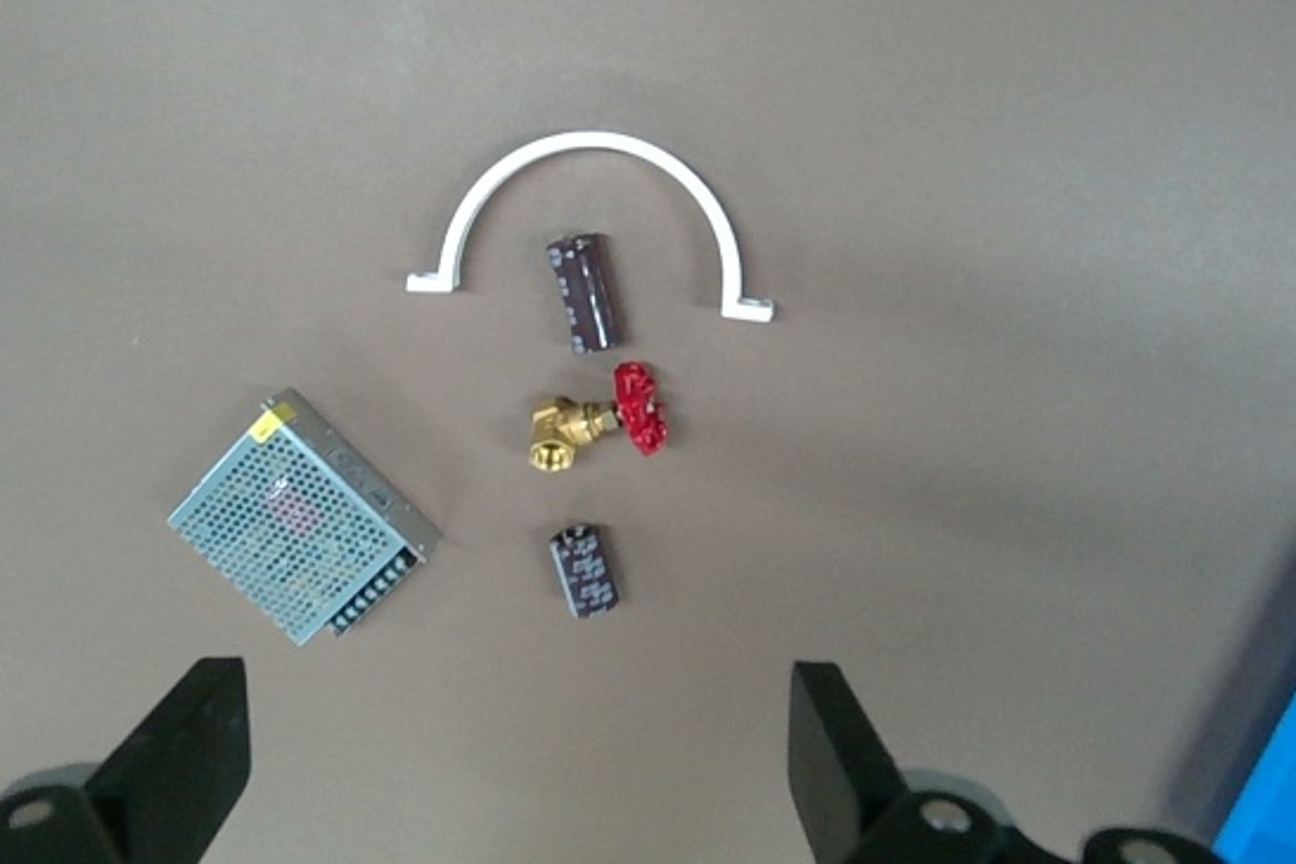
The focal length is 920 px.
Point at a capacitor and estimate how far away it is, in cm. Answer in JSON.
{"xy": [586, 569], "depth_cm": 52.8}
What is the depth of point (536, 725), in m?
0.582
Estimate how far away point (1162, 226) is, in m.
0.477
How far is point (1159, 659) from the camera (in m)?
0.526
